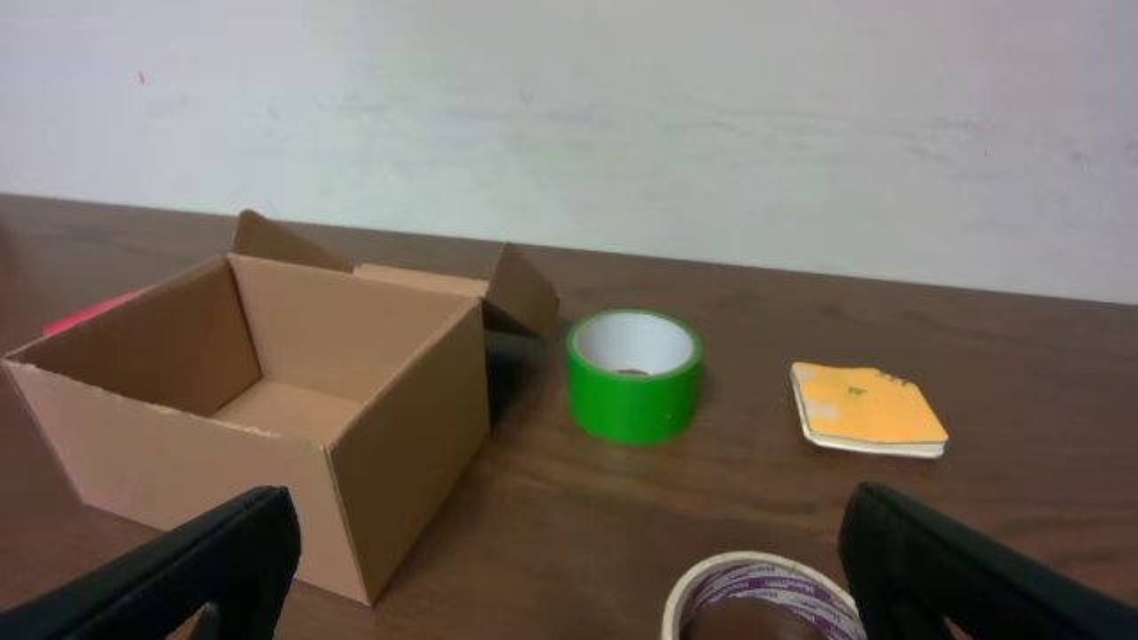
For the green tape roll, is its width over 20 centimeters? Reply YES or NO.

NO

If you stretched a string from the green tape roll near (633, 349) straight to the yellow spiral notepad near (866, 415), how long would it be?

Approx. 15.6 centimeters

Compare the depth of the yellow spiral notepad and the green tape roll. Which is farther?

The green tape roll

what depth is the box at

Approx. 41.2 centimeters

